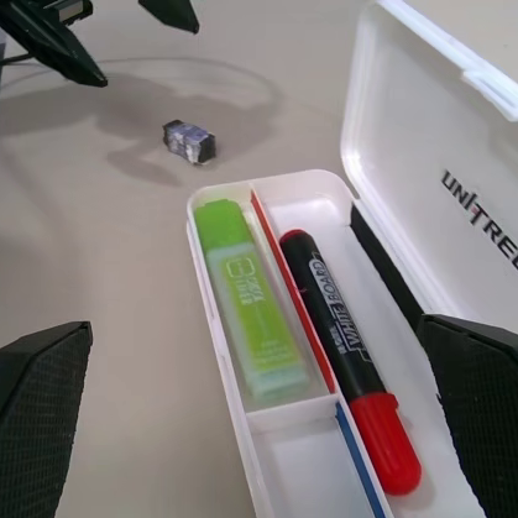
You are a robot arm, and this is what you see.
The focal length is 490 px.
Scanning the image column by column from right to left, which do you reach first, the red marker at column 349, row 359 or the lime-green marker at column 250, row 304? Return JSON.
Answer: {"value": "the red marker"}
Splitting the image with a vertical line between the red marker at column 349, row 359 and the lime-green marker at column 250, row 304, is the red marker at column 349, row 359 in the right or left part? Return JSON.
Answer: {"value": "right"}
